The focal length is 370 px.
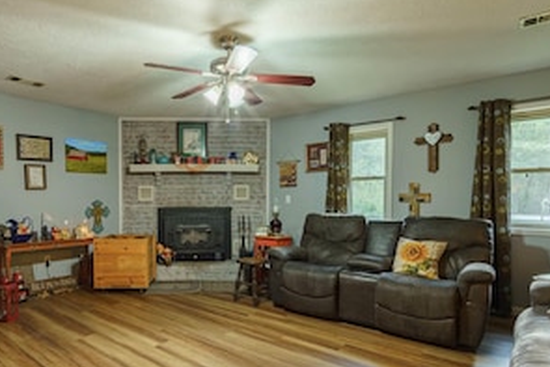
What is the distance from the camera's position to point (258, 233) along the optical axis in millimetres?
4945

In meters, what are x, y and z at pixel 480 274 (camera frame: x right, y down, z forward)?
(1.49, 0.72, 3.01)

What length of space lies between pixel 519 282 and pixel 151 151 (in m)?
4.46

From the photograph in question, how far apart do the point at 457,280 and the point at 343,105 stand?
255cm

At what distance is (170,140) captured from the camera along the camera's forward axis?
513 centimetres

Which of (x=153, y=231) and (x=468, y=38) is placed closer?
(x=468, y=38)

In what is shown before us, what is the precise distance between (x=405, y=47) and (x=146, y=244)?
3.33 metres

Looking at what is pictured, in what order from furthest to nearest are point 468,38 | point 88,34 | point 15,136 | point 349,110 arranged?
1. point 349,110
2. point 15,136
3. point 468,38
4. point 88,34

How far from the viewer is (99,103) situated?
430cm

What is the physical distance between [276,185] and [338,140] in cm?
109

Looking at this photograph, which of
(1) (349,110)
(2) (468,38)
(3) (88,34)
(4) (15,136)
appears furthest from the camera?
(1) (349,110)

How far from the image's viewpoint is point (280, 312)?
371 cm

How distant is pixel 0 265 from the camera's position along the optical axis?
3.15 meters

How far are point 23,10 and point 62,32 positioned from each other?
1.04ft

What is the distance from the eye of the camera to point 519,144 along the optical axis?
399cm

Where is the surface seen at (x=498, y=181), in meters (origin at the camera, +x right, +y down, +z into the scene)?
(2.06, 0.02, 3.90)

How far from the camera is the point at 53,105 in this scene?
424cm

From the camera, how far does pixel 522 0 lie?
2482 mm

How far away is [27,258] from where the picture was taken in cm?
388

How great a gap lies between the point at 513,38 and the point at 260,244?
3.15 m

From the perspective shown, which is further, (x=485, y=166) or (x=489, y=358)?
(x=485, y=166)

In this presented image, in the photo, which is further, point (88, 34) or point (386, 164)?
point (386, 164)

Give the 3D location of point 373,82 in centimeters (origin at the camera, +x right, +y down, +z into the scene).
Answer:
(92, -98, 401)
